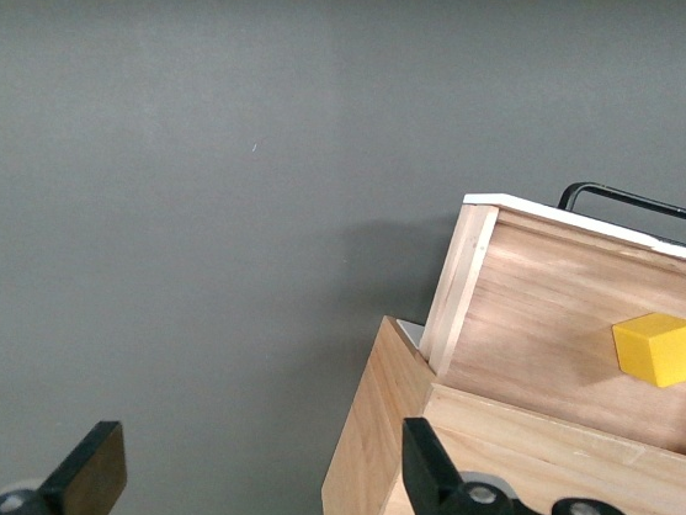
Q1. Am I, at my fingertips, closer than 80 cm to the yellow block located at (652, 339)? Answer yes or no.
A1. yes

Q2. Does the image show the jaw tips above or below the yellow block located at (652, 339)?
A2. below

